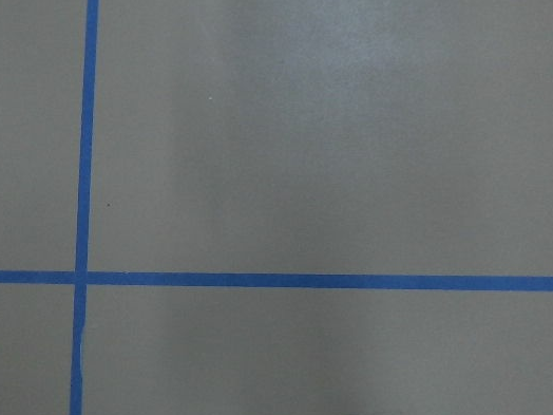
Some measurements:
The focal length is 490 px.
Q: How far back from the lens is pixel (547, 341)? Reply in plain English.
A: The depth of pixel (547, 341) is 13.2 inches.
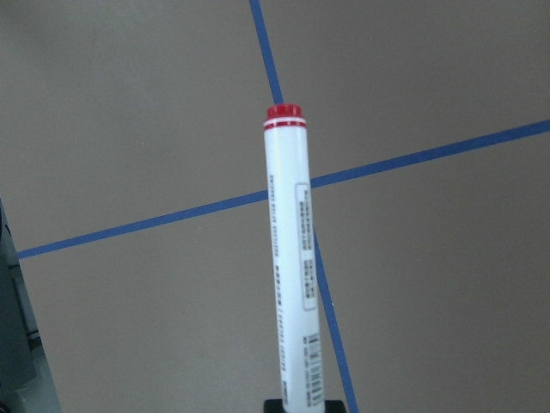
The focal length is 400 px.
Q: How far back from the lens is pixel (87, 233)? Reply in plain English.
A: The depth of pixel (87, 233) is 19.8 inches.
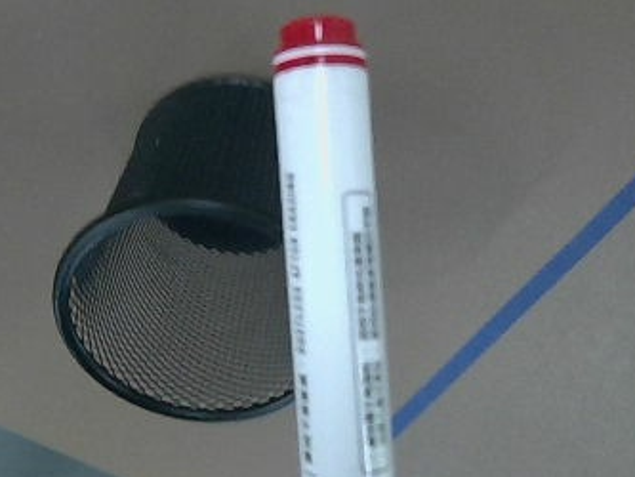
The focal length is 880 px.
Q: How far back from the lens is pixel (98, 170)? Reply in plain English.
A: The depth of pixel (98, 170) is 14.7 inches.
